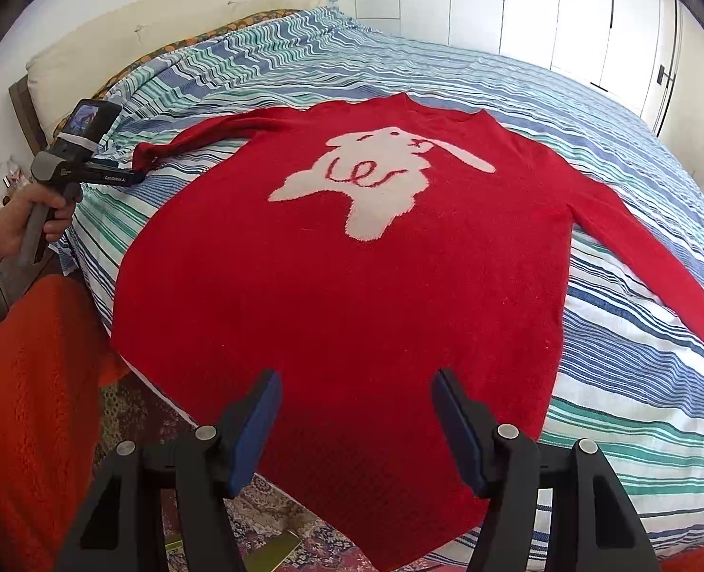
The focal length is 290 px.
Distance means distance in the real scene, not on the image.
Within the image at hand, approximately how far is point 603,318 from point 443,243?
0.426 feet

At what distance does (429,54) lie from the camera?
867 millimetres

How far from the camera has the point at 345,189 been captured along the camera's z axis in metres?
0.236

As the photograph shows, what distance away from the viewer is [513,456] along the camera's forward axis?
2.30 inches

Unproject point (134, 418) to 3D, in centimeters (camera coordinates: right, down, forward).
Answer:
(-57.8, 34.2, 56.0)

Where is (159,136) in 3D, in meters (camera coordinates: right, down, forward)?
(-0.402, -0.316, 0.459)

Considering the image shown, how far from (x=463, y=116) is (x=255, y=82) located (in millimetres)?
558

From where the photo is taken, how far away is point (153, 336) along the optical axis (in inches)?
6.94

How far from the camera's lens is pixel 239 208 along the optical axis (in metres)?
0.235

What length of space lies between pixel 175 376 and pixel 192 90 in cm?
80.9

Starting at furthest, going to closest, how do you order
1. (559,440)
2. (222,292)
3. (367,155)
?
(367,155)
(222,292)
(559,440)

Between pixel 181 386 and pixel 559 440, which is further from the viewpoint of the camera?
pixel 181 386

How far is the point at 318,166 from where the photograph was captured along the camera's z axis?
0.269 m

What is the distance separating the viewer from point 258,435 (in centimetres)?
8.1

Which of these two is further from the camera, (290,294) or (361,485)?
(290,294)

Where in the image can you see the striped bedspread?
(612,352)

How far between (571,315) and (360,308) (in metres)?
0.138

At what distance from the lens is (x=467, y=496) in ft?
0.322
